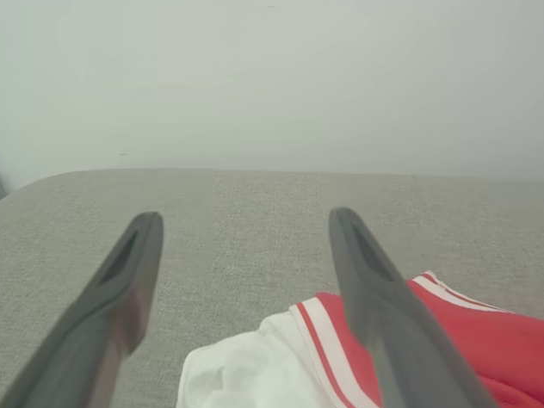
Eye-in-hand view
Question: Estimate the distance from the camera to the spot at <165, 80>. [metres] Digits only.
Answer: 0.647

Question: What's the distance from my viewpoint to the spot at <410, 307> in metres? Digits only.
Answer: 0.076

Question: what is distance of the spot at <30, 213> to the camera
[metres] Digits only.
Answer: 0.423

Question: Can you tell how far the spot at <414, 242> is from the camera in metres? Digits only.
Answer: 0.342

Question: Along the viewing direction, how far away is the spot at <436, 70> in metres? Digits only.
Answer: 0.576

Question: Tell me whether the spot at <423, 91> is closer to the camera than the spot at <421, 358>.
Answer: no

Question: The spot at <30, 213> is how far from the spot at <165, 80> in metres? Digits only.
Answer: 0.314

